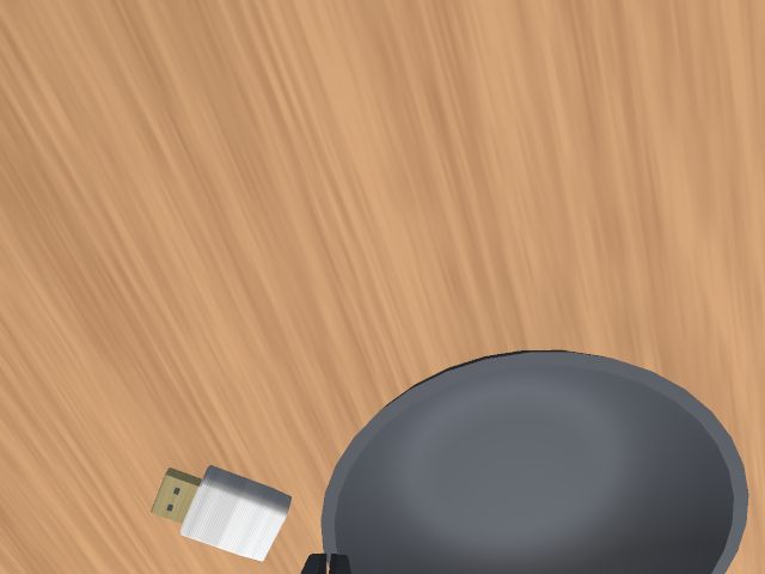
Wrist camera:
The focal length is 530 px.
gap between jaw tips and the bowl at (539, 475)?
=> About 5.6 centimetres straight-line.
Vertical offset of the surface at (469, 344) w.r.t. gripper axis, tool frame.
=> The surface at (469, 344) is 4.1 centimetres up.
Quick sanity check: is the plug closer than 2 centimetres to the end effector tips? (Y/N)
=> N
What is the remaining forward travel for the fingers to reach the surface at (716, 288)?
=> Looks like 2.5 centimetres.
What side-to-side motion aligns the claw with the surface at (204, 307)?
=> I'd say 3.0 centimetres to the left.
Does reaching the surface at (469, 344) mean moving the hand left or right?
=> Right, that's it.
How far away along the pointing direction is the surface at (469, 344) from the gripper fingertips?
=> Around 2.5 centimetres to go.
In order to align with the surface at (716, 288), should the arm translate left or right?
=> It's right for the surface at (716, 288).
